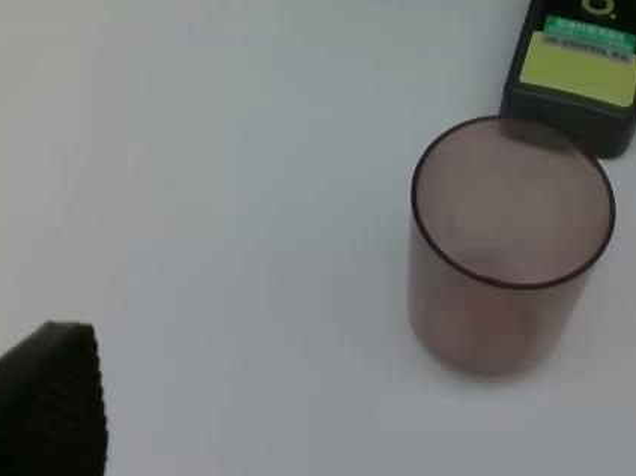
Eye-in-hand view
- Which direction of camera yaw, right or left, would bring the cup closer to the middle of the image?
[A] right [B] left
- A
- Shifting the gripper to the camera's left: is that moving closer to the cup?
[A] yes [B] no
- B
